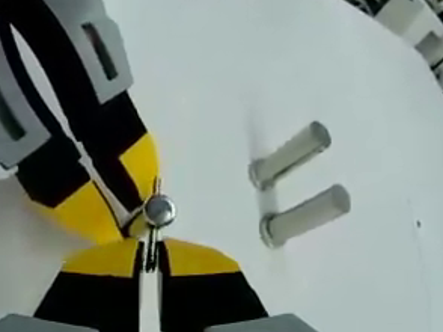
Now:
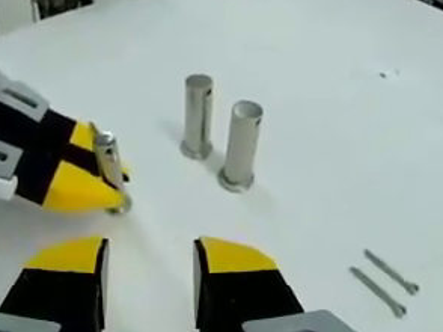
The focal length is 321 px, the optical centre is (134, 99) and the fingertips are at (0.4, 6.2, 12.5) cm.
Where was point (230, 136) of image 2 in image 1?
[306, 202]
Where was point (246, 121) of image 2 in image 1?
[330, 206]
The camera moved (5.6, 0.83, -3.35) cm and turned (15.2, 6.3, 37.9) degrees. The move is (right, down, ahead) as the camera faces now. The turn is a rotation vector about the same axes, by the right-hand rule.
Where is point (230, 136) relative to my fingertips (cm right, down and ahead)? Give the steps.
Match in image 1: (306, 202)
Lens distortion: too large to triangulate
Depth ≈ 19.7 cm
Right of the camera ≈ 6.1 cm
Down from the camera ≈ 2.4 cm
From the fingertips = (right, down, depth) − fingertips = (6.1, 2.4, 19.7) − (0.4, 6.2, 12.5) = (5.7, -3.8, 7.2) cm
If I closed now, would that point be between the fingertips? no
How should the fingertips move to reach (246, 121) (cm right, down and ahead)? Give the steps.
Match in image 1: (330, 206)
Lens distortion: too large to triangulate
Depth ≈ 18.2 cm
Right of the camera ≈ 6.7 cm
Down from the camera ≈ 1.3 cm
From the fingertips = (right, down, depth) − fingertips = (6.7, 1.3, 18.2) − (0.4, 6.2, 12.5) = (6.3, -4.9, 5.7) cm
If I closed now, would that point be between the fingertips? no
